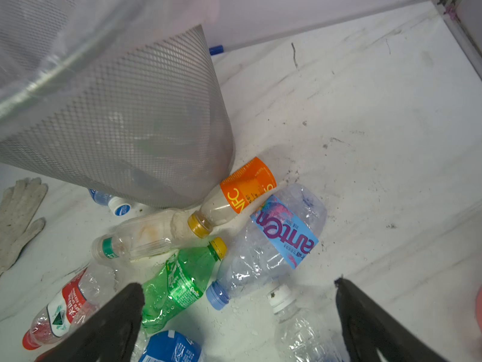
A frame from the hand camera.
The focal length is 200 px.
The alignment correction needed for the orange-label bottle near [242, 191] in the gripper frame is 1.1 centimeters right and 6.4 centimeters down.
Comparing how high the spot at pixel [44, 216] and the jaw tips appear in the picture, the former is higher.
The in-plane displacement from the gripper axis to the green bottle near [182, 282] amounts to 7.0 centimeters left and 15.4 centimeters down.
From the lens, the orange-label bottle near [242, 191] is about 29.4 centimeters away.
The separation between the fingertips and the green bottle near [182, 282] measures 20.8 centimeters.
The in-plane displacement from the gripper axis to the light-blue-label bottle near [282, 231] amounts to 6.2 centimeters right and 9.3 centimeters down.
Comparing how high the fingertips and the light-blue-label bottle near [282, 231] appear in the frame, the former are lower.
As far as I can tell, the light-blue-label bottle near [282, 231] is 26.4 centimeters from the camera.
